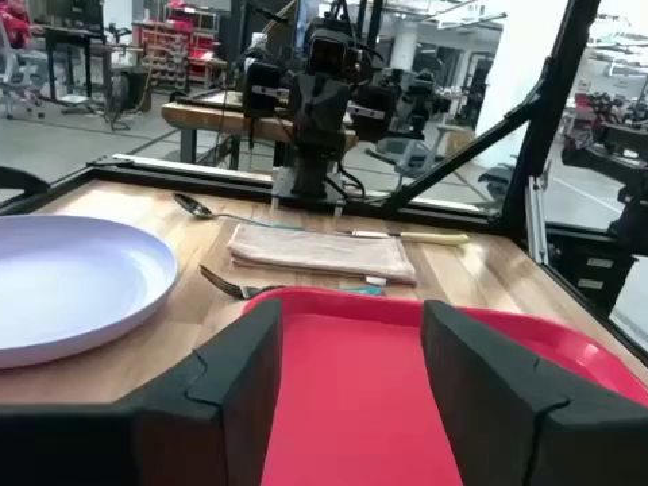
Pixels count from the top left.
Give me the direct distance from the spot at 625,386 to the spot at 501,327. Answer in millimeters. Answer in a sentence. The distance from the spot at 625,386 to the spot at 501,327 is 117 millimeters.
Taking depth into account, what's the distance between the spot at 56,77 and the spot at 126,309 (millimeters)? Answer in a sentence. The vector from the spot at 56,77 to the spot at 126,309 has a length of 5236 millimeters.
is the camera less than 700 millimeters away from the spot at 501,327
Reply YES or NO. YES
Need depth of the spot at 262,107 from the camera. Answer in millimeters. Answer in a sentence. The depth of the spot at 262,107 is 583 millimeters.
Guess how far the spot at 577,61 is from the lens. Answer in millimeters. Answer in a sentence. The depth of the spot at 577,61 is 674 millimeters.
How far does the camera sit from the spot at 126,309 (millimeters)? Answer in a sentence. The distance from the camera to the spot at 126,309 is 404 millimeters.
Is the distance from the camera to the spot at 29,390 greater than the distance to the spot at 56,77? Reply YES or NO. NO
Tell me the distance from the viewpoint to the spot at 625,386. Answer in millimeters. Answer in a sentence. The scene depth at the spot at 625,386 is 394 millimeters.
